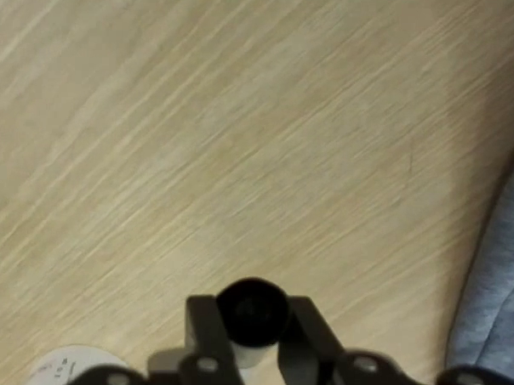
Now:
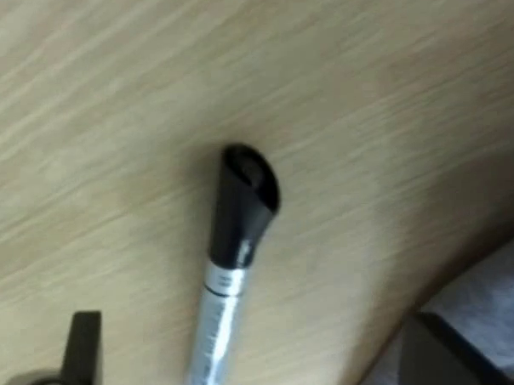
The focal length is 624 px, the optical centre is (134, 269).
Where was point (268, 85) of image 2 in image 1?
[356, 24]
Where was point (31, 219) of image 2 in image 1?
[190, 164]
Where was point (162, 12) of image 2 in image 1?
out of view
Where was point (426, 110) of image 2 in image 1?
[471, 23]
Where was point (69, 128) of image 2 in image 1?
[218, 82]
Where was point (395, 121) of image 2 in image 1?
[450, 36]
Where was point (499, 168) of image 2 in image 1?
out of view
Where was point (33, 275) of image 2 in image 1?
[191, 216]
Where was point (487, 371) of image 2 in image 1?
on the gripper
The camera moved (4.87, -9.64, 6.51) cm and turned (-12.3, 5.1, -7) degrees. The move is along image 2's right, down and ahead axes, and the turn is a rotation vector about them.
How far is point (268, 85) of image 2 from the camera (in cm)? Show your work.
Same point in image 1: (356, 24)
Lens distortion: small
Without the rotation = (356, 24) rotated by (12.3, -5.1, 7) degrees = (355, -107)
Parallax in y = -107 - 85 = -192 px
Pixels from centre = -107 - 269 = -376 px
Depth = (focal length * move down - pixels from centre * move ahead) / parallax = (624 * (-9.64) - (-376) * 6.51) / (-192) = (-6015.36 - (-2447.76)) / (-192) = -3567.6 / (-192) = 18.6 cm
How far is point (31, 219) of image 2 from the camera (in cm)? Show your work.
Same point in image 1: (190, 164)
Lens distortion: small
Without the rotation = (190, 164) rotated by (12.3, -5.1, 7) degrees = (158, 25)
Parallax in y = 25 - 219 = -194 px
Pixels from centre = 25 - 269 = -244 px
Depth = (focal length * move down - pixels from centre * move ahead) / parallax = (624 * (-9.64) - (-244) * 6.51) / (-194) = (-6015.36 - (-1588.44)) / (-194) = -4426.92 / (-194) = 22.8 cm
